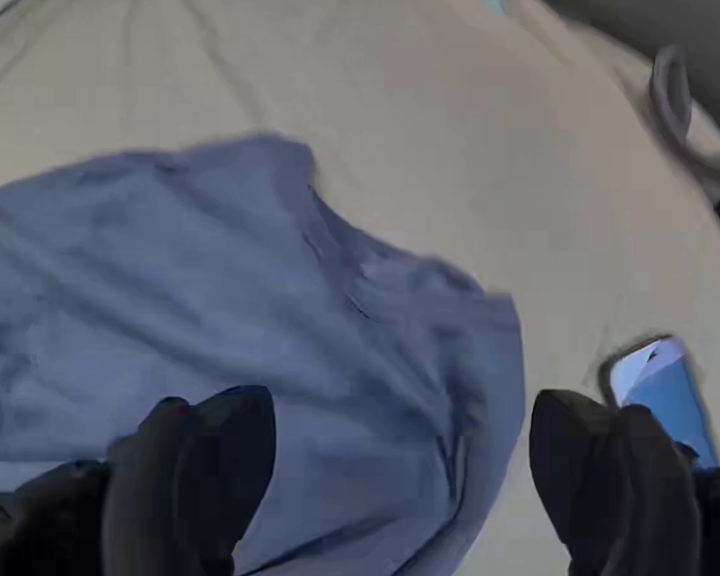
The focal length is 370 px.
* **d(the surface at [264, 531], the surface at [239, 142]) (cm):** 24
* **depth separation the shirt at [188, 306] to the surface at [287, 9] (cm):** 14
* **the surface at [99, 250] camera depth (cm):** 21
